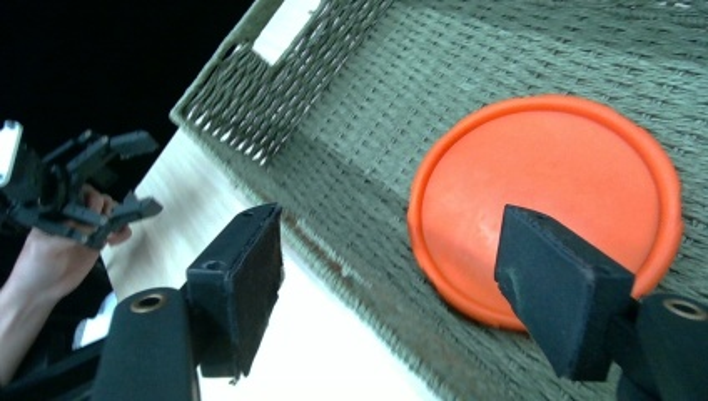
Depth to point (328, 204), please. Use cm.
about 32.9 cm
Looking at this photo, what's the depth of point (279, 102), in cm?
about 35.7 cm
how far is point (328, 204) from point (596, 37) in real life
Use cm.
about 24.1 cm
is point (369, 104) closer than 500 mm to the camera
yes
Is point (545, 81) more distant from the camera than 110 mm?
yes
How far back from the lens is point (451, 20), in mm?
about 330 mm
